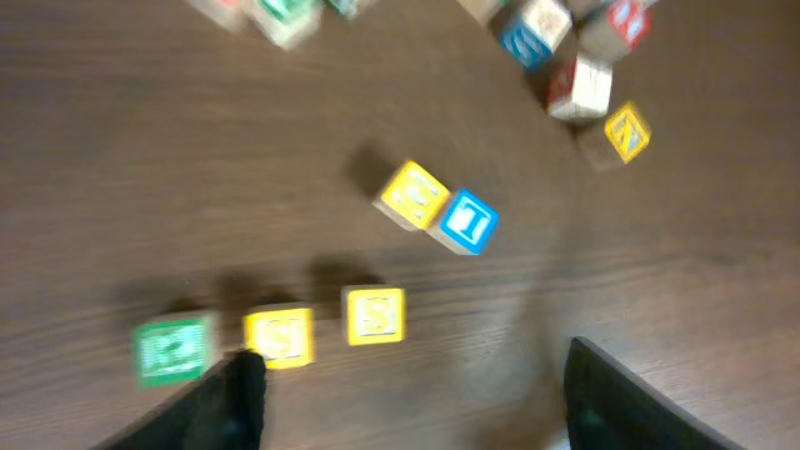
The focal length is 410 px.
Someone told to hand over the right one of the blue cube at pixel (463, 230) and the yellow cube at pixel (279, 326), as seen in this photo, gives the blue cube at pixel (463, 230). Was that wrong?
no
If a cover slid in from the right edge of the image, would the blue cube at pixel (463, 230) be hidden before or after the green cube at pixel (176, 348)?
before
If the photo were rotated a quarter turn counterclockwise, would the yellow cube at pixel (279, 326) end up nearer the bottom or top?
bottom
